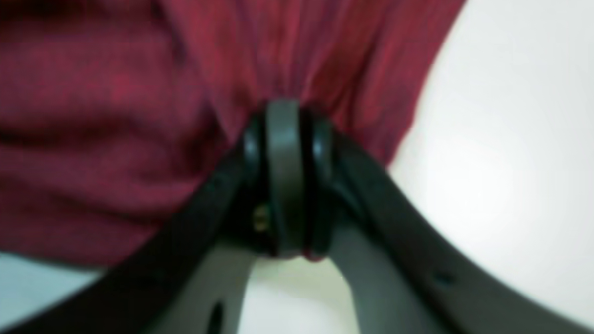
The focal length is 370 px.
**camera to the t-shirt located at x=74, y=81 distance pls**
In camera coordinates, the t-shirt located at x=74, y=81 has a depth of 13.0 cm.

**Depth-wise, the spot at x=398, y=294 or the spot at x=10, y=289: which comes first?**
Comparing the spot at x=398, y=294 and the spot at x=10, y=289, the smaller distance from the camera belongs to the spot at x=398, y=294.

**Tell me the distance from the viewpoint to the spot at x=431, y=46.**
The range from the camera to the spot at x=431, y=46 is 14.5 cm.

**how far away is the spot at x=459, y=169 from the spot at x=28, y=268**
The real-world distance between the spot at x=28, y=268 and the spot at x=459, y=169 is approximately 17.8 cm.

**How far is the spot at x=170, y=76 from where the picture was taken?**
The range from the camera to the spot at x=170, y=76 is 13.5 cm.

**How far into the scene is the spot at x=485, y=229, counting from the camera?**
The camera sees the spot at x=485, y=229 at a depth of 16.2 cm.

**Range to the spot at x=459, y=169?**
The depth of the spot at x=459, y=169 is 15.8 cm.

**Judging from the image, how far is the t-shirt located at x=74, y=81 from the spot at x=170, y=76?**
A string stretched from the t-shirt located at x=74, y=81 to the spot at x=170, y=76 would measure 3.3 cm.

